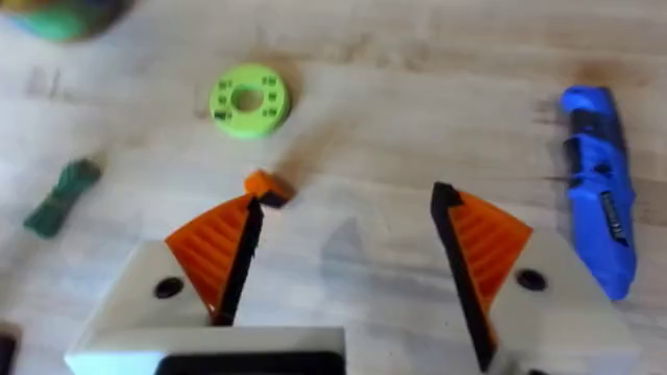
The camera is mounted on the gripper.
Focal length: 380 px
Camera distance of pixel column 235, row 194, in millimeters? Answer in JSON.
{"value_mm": 430}
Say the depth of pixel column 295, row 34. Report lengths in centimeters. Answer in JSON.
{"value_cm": 47.1}
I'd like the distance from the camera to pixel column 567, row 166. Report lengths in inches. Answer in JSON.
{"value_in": 15.8}
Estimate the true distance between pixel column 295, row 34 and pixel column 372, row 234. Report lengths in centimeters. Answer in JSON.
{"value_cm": 26.3}
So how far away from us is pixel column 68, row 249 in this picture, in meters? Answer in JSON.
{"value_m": 0.435}
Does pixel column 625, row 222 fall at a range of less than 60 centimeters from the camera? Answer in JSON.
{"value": true}
